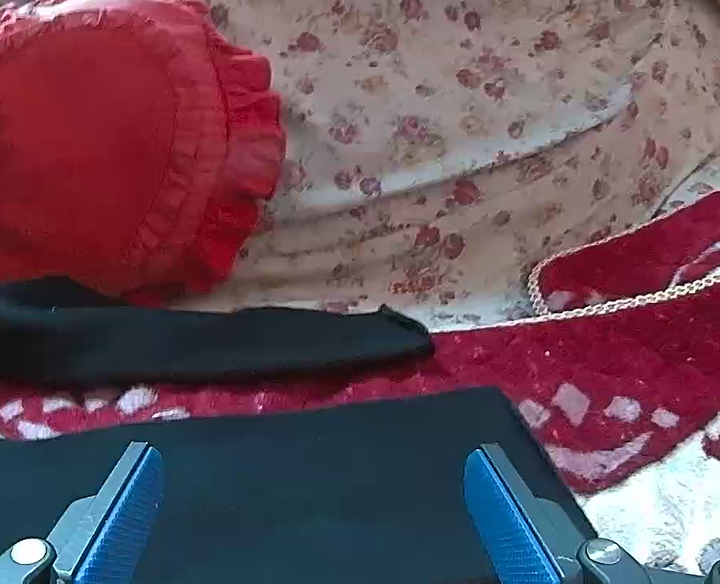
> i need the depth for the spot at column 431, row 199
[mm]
About 431 mm.
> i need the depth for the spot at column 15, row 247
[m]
0.319 m, roughly.
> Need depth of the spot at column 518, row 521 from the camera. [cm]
8.4 cm from the camera.
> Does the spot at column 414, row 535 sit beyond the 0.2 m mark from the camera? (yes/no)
no
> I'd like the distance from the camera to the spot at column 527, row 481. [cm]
18.1 cm.
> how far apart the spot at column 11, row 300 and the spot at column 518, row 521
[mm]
They're about 307 mm apart.
